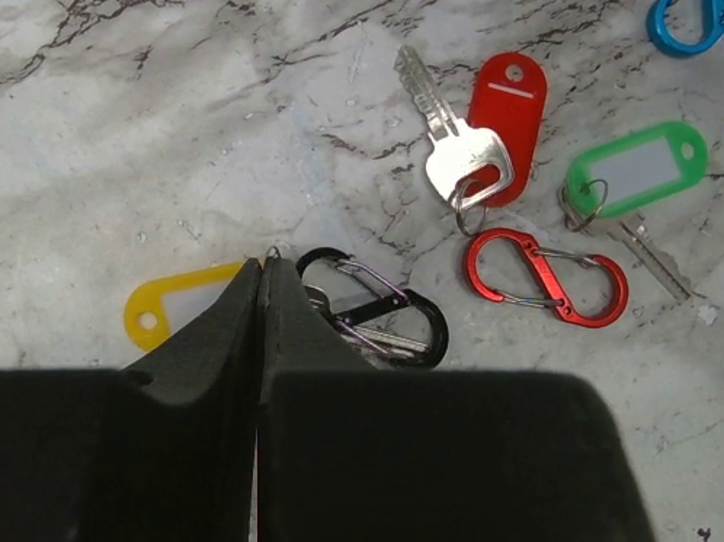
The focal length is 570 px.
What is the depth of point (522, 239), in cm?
16.8
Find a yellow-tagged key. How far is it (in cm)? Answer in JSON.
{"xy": [163, 305], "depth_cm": 16.5}
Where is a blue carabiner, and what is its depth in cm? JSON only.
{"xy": [718, 12], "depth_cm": 18.0}
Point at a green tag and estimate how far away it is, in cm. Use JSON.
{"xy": [654, 163], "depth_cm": 17.8}
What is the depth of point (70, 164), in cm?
16.6
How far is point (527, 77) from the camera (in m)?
0.176
